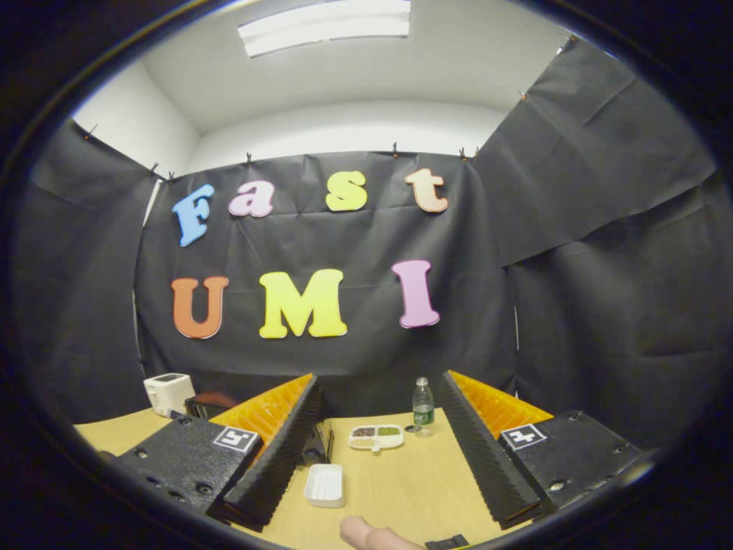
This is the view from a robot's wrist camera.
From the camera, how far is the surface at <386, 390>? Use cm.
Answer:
87.3
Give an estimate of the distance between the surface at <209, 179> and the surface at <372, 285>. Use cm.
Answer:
114.3
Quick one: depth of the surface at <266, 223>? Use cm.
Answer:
106.8
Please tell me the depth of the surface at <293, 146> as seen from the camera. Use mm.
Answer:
1651
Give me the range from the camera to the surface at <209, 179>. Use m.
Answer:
1.085
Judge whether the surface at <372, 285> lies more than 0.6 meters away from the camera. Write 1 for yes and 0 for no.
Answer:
1
